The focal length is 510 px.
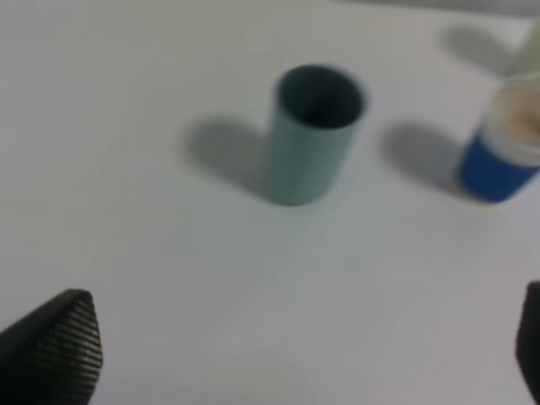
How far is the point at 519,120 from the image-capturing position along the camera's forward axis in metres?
0.368

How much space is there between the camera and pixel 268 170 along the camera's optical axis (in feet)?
1.344

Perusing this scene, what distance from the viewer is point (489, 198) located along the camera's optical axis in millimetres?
412

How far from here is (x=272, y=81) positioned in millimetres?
496

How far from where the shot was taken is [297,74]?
369 mm

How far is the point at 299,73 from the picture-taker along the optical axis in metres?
0.369

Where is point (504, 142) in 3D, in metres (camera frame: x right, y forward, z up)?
(0.168, 0.369, 0.041)

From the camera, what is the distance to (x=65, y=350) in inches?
4.14

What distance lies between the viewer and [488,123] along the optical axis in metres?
0.382

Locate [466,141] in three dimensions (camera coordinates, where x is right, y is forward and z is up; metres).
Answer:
(0.175, 0.460, 0.052)

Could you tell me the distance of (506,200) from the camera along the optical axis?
0.414m

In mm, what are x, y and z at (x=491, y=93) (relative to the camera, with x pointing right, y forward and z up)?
(215, 502, 103)

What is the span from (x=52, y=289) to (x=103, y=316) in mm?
41
